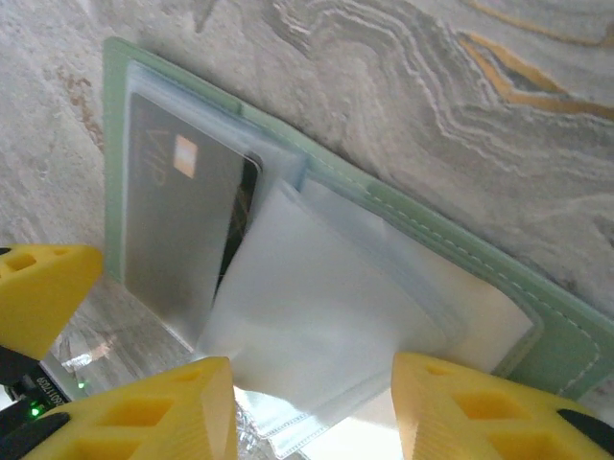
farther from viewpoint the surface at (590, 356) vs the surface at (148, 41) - The surface at (148, 41).
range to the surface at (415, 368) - 8.1 centimeters.
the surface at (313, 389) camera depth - 11.2 centimeters.
